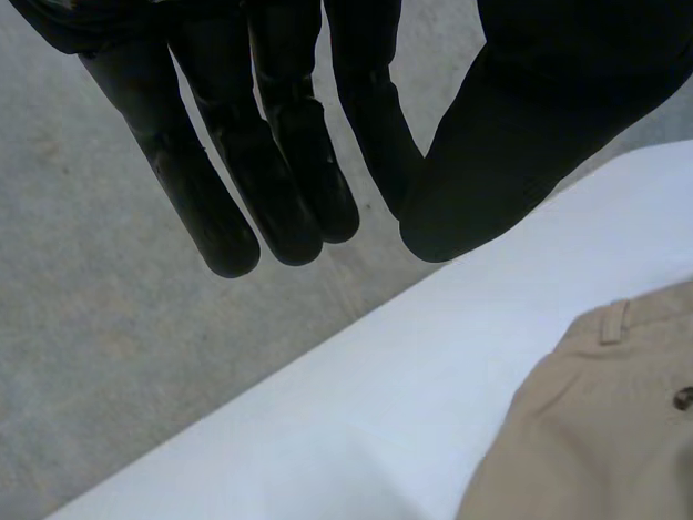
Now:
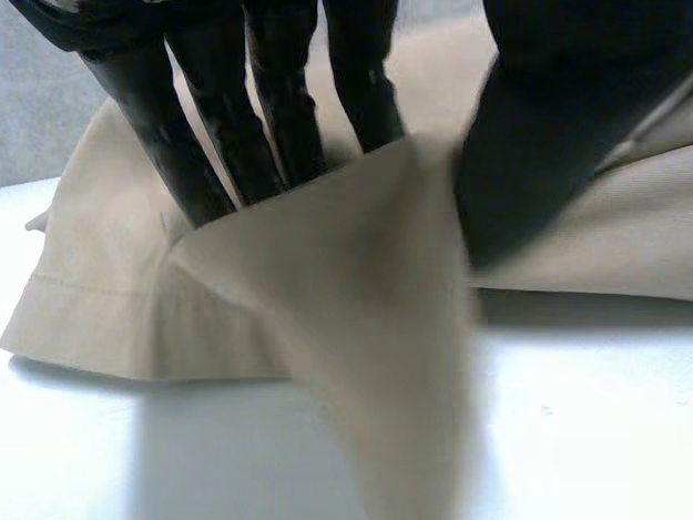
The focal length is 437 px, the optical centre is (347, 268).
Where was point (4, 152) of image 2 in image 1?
[61, 470]
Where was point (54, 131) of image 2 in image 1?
[105, 430]
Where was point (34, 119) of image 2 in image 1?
[84, 426]
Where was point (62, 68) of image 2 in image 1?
[101, 370]
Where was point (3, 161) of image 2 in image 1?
[61, 479]
